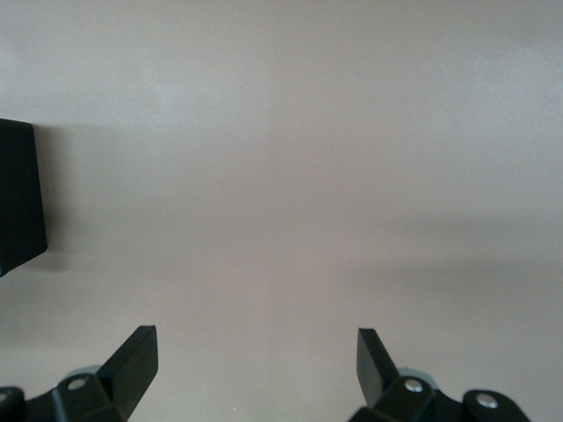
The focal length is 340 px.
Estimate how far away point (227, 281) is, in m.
0.580
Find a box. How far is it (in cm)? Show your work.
Location: (18, 198)
Opposite edges: (23, 122), (23, 263)
Size in pixels = 263 - 122 = 141 px
True size ~ 22.3 cm
Distance from the camera = focal length * true size / size in pixels = 340 * 22.3 / 141 = 53.8 cm
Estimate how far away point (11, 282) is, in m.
0.621
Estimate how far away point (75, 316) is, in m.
0.623
